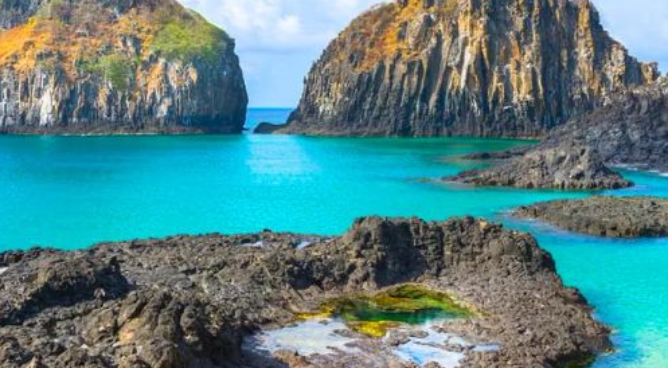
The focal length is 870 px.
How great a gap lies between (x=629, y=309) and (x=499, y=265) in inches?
187

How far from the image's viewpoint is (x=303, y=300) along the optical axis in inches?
1151

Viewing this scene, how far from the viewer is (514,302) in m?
28.9

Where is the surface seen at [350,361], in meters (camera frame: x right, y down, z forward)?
(0.41, 4.57, 22.55)

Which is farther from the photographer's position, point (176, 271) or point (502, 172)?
point (502, 172)

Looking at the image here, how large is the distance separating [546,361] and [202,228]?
1088 inches

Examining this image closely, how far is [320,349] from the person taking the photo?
78.2 ft

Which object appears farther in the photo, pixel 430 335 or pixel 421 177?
pixel 421 177

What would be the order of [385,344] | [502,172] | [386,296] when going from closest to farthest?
[385,344], [386,296], [502,172]

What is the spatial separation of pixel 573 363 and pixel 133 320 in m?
11.9

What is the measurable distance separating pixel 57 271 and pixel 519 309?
1438cm

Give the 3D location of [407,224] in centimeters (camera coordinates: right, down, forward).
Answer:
(291, 161, 3459)

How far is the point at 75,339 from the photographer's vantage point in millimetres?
22087

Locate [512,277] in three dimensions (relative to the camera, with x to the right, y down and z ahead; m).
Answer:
(6.43, 3.36, 31.79)

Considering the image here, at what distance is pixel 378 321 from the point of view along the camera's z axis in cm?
2720

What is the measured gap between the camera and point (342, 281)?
1243 inches

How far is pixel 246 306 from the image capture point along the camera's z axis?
89.1 ft

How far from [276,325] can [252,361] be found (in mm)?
3974

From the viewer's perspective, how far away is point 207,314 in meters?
23.6

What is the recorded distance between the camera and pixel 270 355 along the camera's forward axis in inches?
909

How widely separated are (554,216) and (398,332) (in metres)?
27.3

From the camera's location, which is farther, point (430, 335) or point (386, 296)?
point (386, 296)

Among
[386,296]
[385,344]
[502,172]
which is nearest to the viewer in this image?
[385,344]
